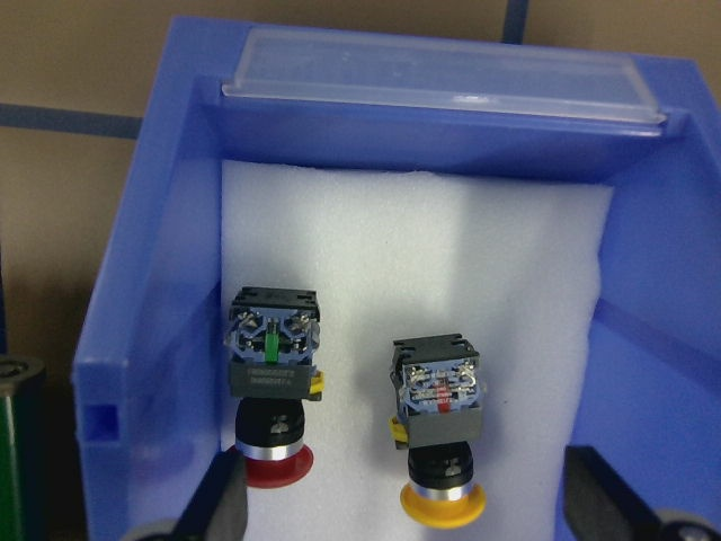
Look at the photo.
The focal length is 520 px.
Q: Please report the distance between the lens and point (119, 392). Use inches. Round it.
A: About 5 inches from the camera.
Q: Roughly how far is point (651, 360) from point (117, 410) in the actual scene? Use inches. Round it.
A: That's roughly 8 inches.
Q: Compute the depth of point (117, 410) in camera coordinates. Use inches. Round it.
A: Looks like 5 inches.
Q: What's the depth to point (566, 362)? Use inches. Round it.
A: About 10 inches.
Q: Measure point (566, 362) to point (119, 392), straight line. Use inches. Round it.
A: Approximately 8 inches.
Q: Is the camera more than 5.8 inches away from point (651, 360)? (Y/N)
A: Y
